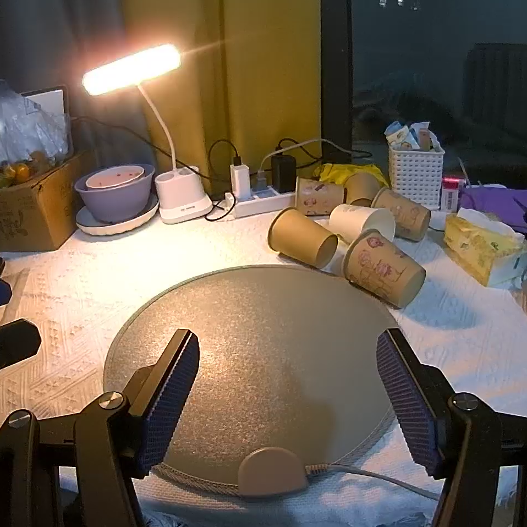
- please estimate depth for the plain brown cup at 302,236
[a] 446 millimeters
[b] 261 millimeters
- a
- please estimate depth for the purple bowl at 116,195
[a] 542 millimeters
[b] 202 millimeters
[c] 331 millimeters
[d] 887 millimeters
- a
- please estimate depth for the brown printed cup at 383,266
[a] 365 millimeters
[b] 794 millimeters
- a
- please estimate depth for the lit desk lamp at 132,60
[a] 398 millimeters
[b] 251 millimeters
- a
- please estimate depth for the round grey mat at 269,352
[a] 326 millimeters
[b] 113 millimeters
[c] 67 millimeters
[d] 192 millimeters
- a
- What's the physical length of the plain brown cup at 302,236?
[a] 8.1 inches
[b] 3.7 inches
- b
